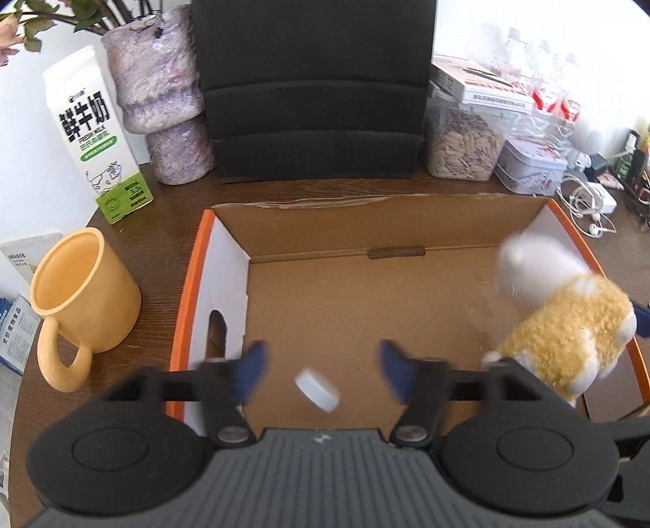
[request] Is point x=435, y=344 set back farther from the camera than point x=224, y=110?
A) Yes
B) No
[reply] B)
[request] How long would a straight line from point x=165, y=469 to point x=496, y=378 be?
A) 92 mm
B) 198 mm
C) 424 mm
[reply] A)
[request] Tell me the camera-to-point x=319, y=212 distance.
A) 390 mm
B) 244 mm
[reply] B)
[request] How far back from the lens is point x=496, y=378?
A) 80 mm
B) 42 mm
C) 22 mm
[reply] A)
